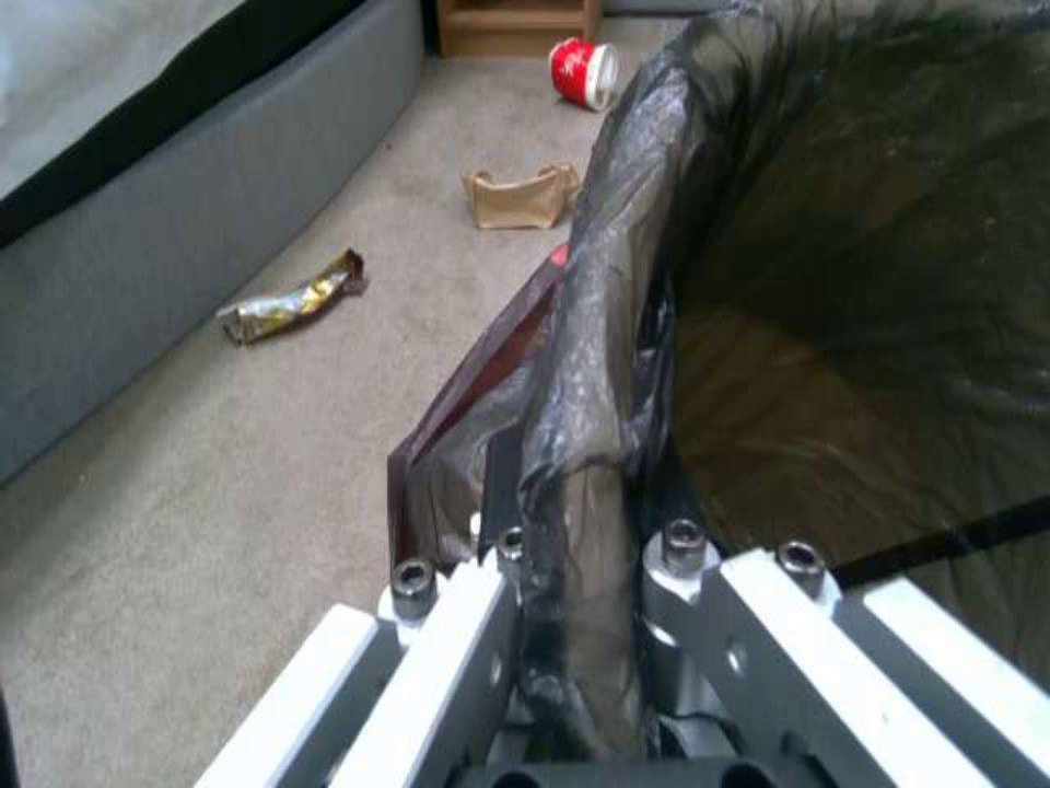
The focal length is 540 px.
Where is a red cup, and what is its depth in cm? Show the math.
Location: (585, 69)
Edge pixels: (549, 65), (615, 80)
Size in pixels = sqrt((615 - 549)^2 + (80 - 65)^2) = 68 px
Actual size ≈ 13.9 cm
Distance from the camera = focal length * actual size / size in pixels = 540 * 13.9 / 68 = 110.4 cm
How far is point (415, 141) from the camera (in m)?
1.049
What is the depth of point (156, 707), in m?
0.433
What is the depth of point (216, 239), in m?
0.719
